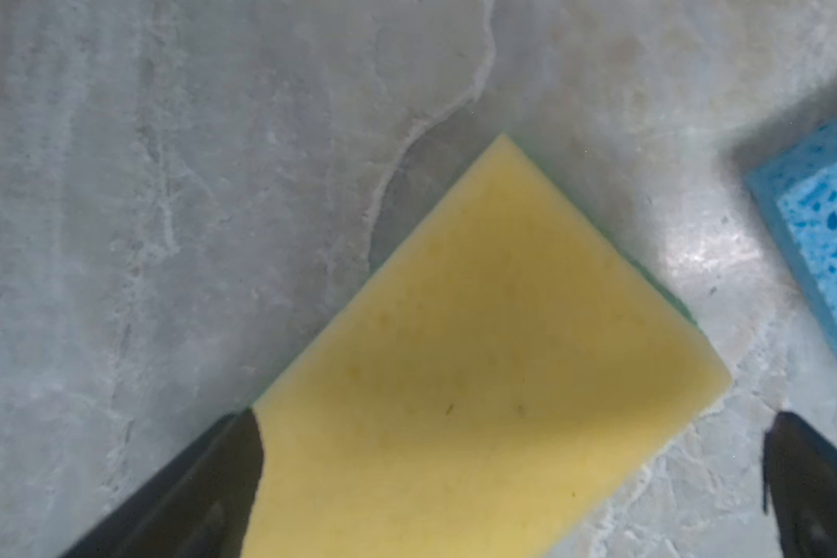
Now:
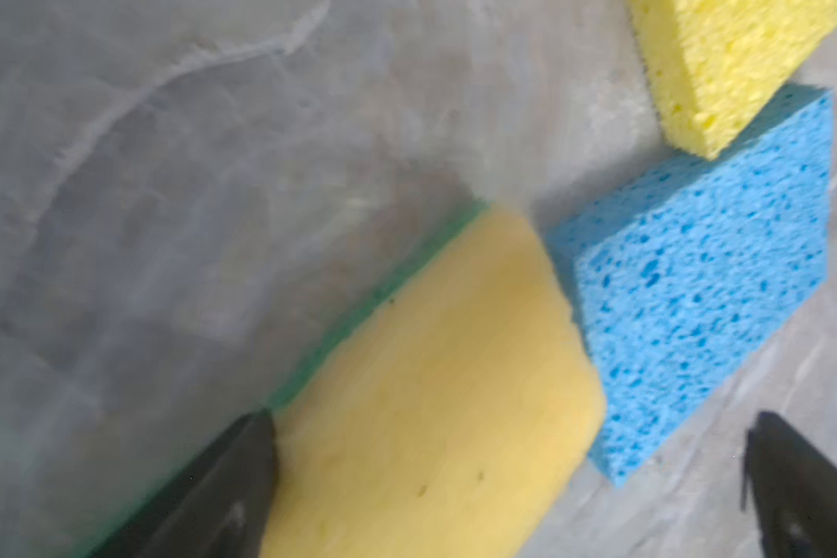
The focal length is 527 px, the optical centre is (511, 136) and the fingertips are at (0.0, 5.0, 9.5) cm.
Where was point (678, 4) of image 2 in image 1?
out of view
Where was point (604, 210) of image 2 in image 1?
[830, 135]
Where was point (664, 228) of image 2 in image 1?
out of view
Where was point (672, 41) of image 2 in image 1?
out of view
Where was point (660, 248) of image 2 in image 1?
out of view
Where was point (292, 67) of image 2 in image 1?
[483, 109]
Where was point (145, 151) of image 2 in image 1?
[409, 200]
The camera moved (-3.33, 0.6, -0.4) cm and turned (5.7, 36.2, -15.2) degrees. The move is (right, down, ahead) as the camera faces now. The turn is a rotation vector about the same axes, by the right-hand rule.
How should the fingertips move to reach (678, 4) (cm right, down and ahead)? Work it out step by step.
Match in image 1: out of view, so can't triangulate
Estimated depth ≈ 12.7 cm
Right of the camera ≈ 4.0 cm
Down from the camera ≈ -3.0 cm
Offset = (right, down, depth) − fingertips = (4.0, -3.0, 12.7) − (0.0, 5.0, 9.5) = (4.0, -8.0, 3.2) cm
Would closing now pinch that exact spot? no
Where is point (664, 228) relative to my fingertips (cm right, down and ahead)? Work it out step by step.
Match in image 1: out of view, so can't triangulate
Estimated depth ≈ 14.1 cm
Right of the camera ≈ 4.1 cm
Down from the camera ≈ 2.3 cm
Offset = (right, down, depth) − fingertips = (4.1, 2.3, 14.1) − (0.0, 5.0, 9.5) = (4.1, -2.7, 4.6) cm
Would closing now pinch that exact spot? no
